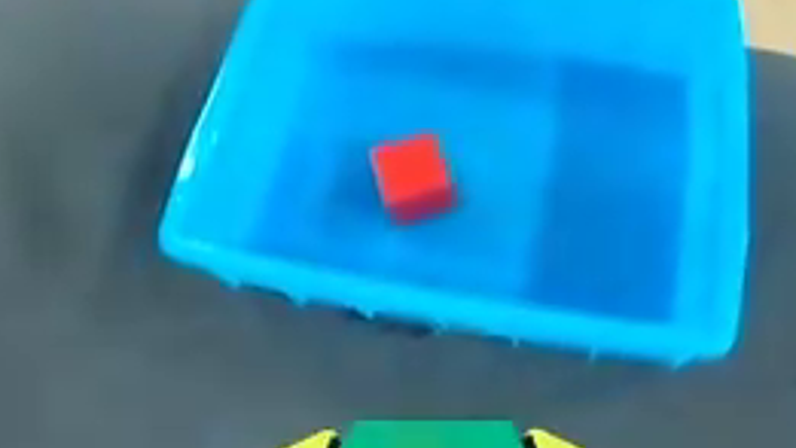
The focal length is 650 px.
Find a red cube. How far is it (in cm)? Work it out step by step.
Pixel: (413, 178)
Edge pixels: (403, 142), (425, 219)
Apparent size = √((425 - 403)² + (219 - 142)²) = 80 px
Physical size ≈ 3.6 cm
Depth = focal length · physical size / apparent size = 650 · 3.6 / 80 = 29.2 cm
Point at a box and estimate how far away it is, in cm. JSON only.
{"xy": [272, 132], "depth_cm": 31.7}
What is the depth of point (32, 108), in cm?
37.6
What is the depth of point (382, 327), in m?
0.297
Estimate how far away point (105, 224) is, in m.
0.337
